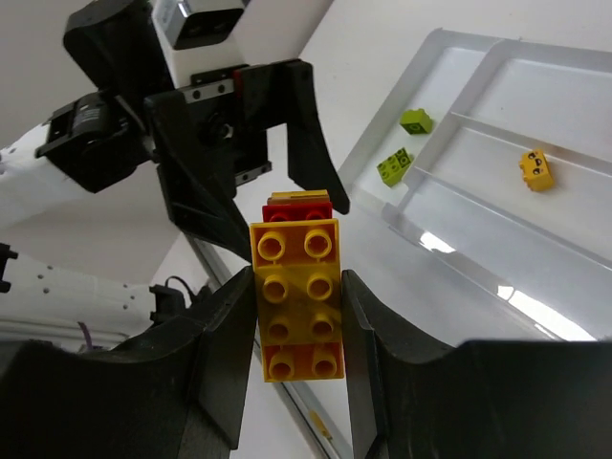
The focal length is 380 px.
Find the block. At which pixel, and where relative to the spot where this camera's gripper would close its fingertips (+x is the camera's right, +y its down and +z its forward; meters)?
(296, 287), offset (0.000, 0.003, -0.015)

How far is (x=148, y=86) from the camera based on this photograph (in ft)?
0.97

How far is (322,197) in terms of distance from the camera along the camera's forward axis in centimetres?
15.8

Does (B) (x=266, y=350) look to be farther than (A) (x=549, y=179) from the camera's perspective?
No

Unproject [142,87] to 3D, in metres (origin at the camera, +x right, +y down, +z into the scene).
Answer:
(-0.136, -0.111, 0.296)

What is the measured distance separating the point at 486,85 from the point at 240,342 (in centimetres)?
48.6

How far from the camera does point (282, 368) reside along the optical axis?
139 millimetres

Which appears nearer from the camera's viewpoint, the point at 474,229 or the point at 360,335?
the point at 360,335

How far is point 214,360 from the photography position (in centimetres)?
8.1

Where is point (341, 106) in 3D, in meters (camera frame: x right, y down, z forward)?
(0.048, -0.210, 0.656)

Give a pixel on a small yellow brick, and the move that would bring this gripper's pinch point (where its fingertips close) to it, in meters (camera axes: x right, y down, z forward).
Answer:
[536, 169], offset (0.229, -0.076, 0.224)

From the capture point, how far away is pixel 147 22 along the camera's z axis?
27.1 cm

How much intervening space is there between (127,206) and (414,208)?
60.1 cm

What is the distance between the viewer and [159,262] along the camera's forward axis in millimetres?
886

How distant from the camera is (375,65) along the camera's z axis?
63.5 cm

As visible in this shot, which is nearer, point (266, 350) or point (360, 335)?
point (360, 335)

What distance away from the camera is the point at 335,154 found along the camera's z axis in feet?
2.06

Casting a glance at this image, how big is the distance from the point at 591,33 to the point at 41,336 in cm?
96.6

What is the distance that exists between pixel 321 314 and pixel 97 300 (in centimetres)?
47.4
